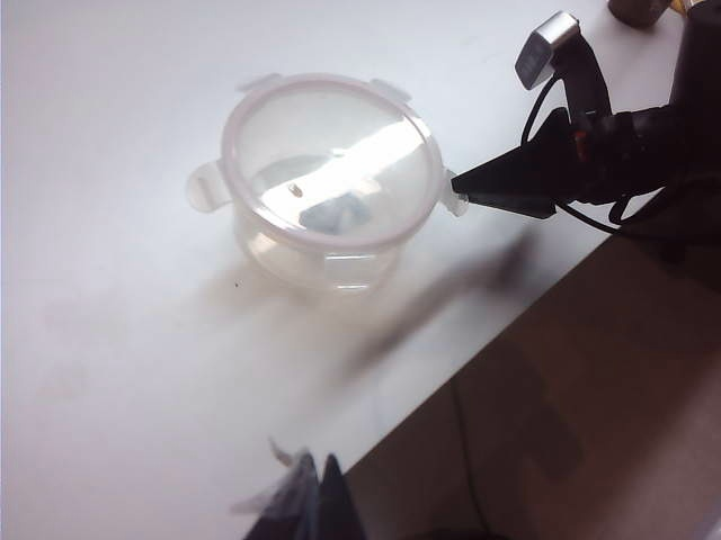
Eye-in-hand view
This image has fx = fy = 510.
Q: In this image, which is closer: pixel [483, 477] or pixel [641, 303]?
A: Pixel [483, 477]
Q: Let me know the depth of pixel [247, 327].
A: 37.0 cm
Q: Which is the more faraway one, pixel [199, 231] or pixel [143, 65]?
A: Pixel [143, 65]
Q: Which has more distance from the camera: pixel [10, 195] or pixel [499, 381]?
A: Pixel [499, 381]
Q: How far is pixel [199, 231] away from pixel [143, 65]?
A: 18.5 cm
